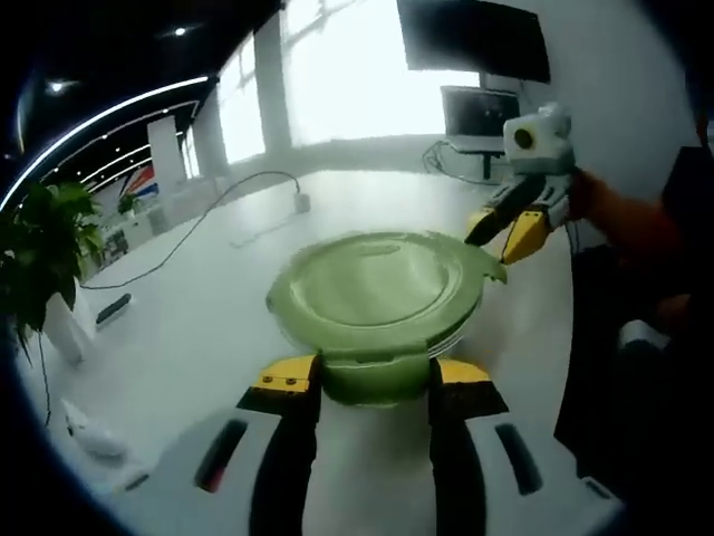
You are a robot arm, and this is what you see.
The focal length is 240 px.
Depth comparison between the surface at (382, 162) and the green lid at (380, 294): which is farther? surface at (382, 162)
Of the two, the surface at (449, 404) and the surface at (471, 195), which one is farther back? surface at (471, 195)
Need depth of the surface at (469, 411) from the camera. [cm] Roughly is fine. Leave out the unit. 6
Could you check which is nearer to the camera, the surface at (208, 159) or the surface at (279, 377)? surface at (279, 377)
Camera distance of the surface at (534, 257) in cm? Roughly is fine. Leave out the unit. 30
So how far is the surface at (208, 159) from the green lid at (380, 294) in cm? Roughly is fine. Leave out the unit. 539
